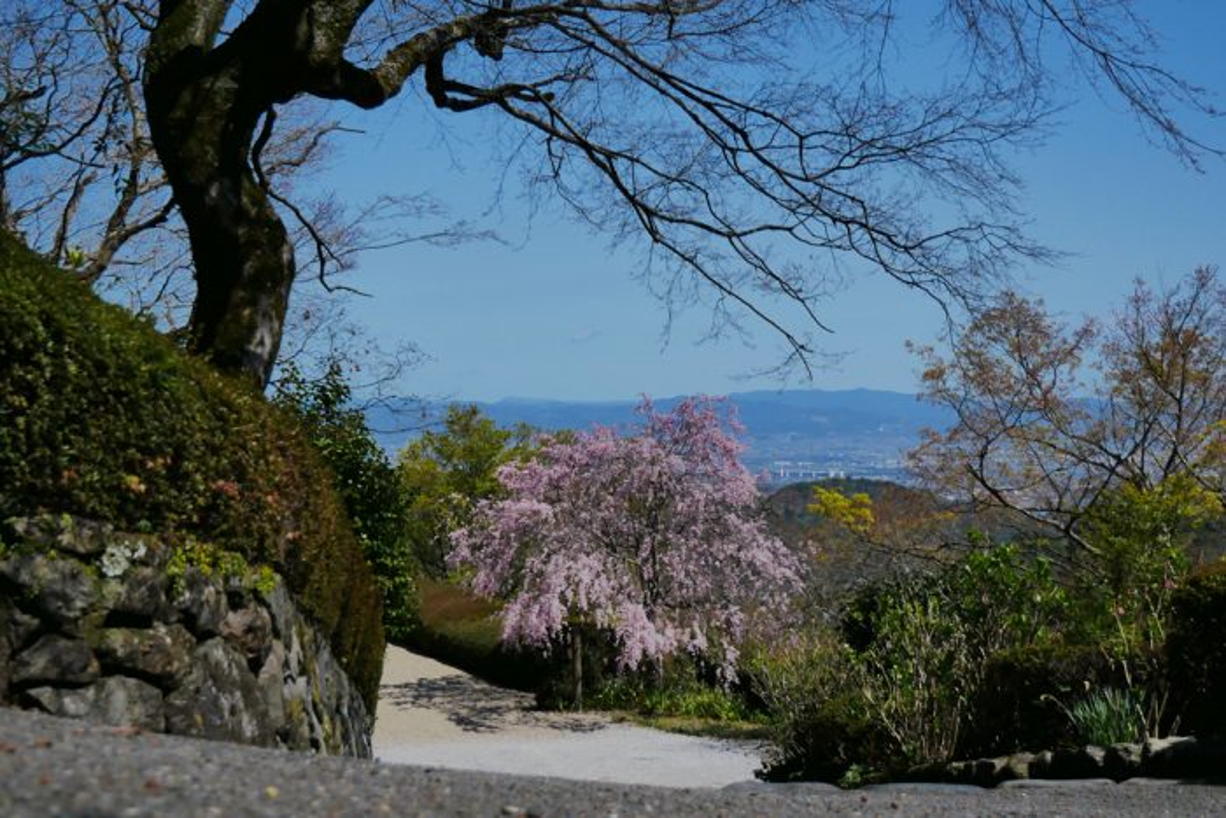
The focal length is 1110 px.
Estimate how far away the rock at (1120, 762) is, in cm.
675.8
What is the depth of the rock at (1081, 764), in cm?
685.2
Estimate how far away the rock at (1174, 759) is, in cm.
678.9
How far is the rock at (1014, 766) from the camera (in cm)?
696.1
